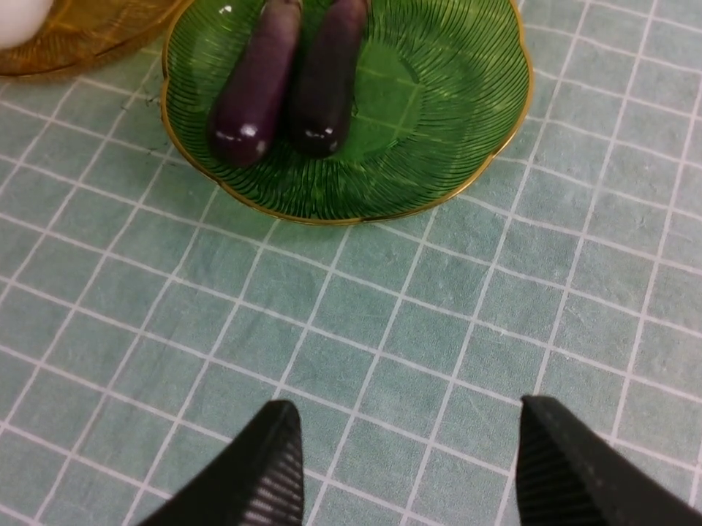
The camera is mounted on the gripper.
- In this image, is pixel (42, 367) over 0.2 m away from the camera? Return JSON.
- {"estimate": true}
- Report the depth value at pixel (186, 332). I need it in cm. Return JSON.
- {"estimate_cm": 42.0}
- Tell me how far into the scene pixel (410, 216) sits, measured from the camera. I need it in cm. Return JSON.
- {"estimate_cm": 44.0}
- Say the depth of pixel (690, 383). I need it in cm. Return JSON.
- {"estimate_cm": 38.2}
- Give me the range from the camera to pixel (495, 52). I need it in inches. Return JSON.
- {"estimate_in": 18.5}
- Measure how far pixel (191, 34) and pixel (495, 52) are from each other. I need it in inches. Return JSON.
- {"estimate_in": 8.5}
